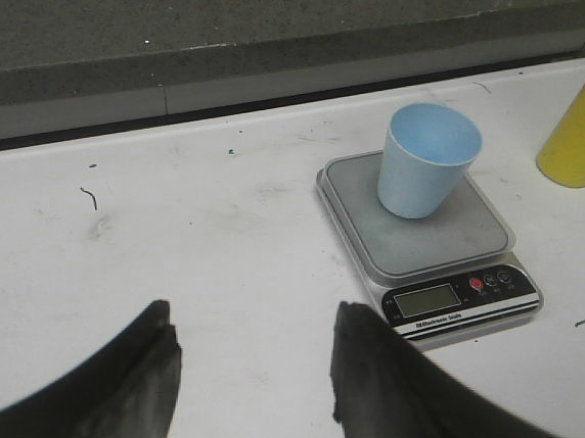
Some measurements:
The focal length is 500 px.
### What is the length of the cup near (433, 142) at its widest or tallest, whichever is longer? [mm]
approx. 99 millimetres

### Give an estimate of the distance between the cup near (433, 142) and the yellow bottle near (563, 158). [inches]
approx. 7.5 inches

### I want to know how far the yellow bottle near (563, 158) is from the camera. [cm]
approx. 53.7 centimetres

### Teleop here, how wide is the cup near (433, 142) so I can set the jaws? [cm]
approx. 6.8 centimetres

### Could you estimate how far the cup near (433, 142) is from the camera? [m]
approx. 0.446 metres

